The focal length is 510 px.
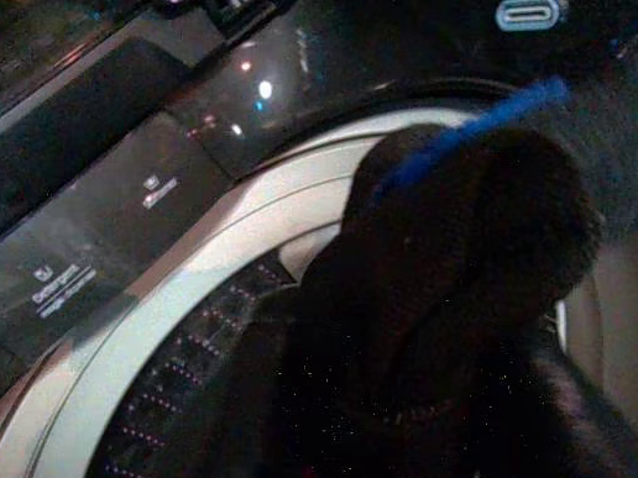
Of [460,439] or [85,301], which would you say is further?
[85,301]

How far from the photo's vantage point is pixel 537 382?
2.46 inches

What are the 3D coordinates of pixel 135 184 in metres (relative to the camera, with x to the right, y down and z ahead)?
(-0.106, -0.031, 0.299)

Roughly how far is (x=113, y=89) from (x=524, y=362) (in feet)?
0.888

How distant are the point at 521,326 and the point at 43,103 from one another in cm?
27.0

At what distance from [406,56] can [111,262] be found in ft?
0.742

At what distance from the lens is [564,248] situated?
0.194ft

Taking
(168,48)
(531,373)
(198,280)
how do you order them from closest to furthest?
(531,373)
(168,48)
(198,280)

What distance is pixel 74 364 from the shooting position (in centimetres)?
32.6

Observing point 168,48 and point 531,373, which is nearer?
point 531,373

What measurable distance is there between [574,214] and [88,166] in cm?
27.7

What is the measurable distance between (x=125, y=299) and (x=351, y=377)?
0.295 m

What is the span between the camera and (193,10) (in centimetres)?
28.3

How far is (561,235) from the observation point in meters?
0.059

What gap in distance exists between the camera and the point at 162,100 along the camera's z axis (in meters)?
0.295

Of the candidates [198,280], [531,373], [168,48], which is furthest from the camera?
[198,280]

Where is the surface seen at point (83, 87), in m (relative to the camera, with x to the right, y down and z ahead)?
(-0.121, -0.078, 0.270)

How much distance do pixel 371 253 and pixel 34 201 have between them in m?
0.260

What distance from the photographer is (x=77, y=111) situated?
272mm

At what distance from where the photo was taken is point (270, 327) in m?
0.073

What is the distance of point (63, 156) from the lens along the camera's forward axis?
0.903 feet

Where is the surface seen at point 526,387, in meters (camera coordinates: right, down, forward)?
(0.027, 0.019, 0.064)

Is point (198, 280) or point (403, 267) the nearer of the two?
point (403, 267)
